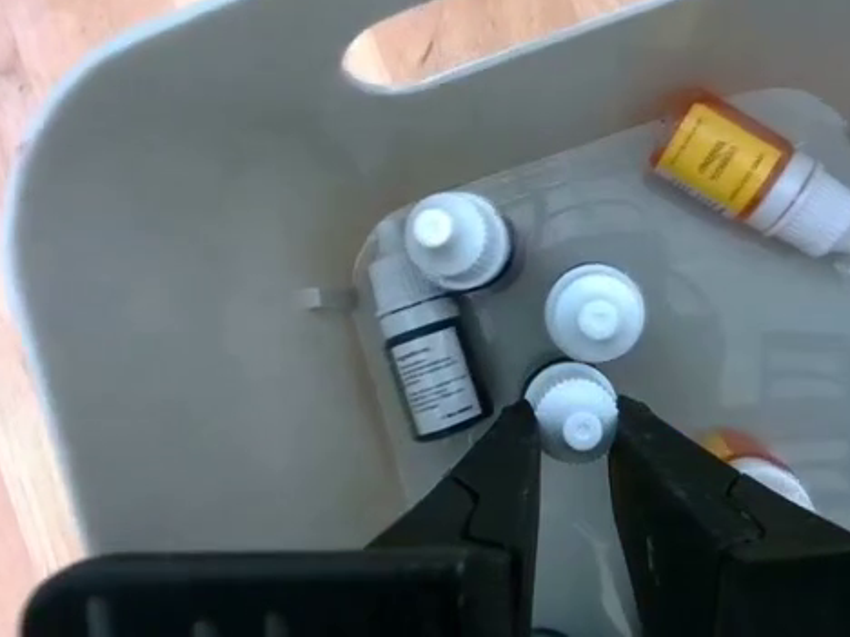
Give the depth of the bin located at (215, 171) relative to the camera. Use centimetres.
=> Around 8.5 centimetres.
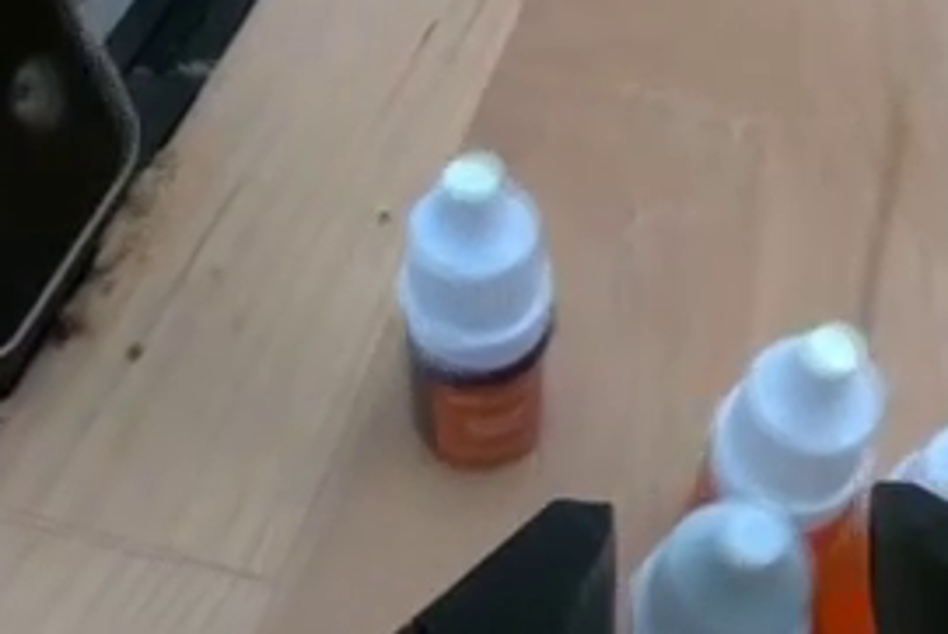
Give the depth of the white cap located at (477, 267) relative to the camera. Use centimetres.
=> Around 12.1 centimetres.
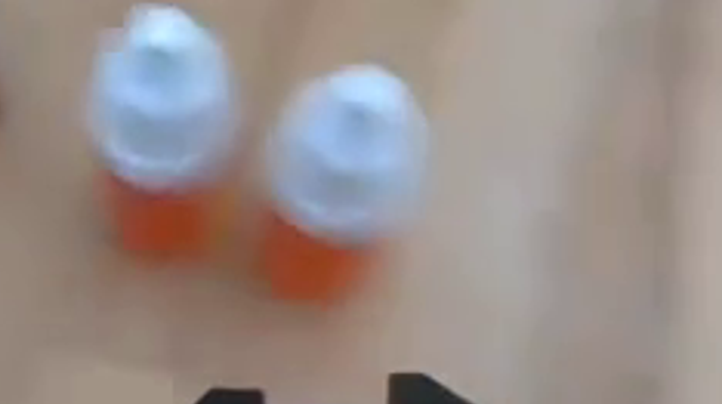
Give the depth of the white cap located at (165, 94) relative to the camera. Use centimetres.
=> Around 11.9 centimetres.
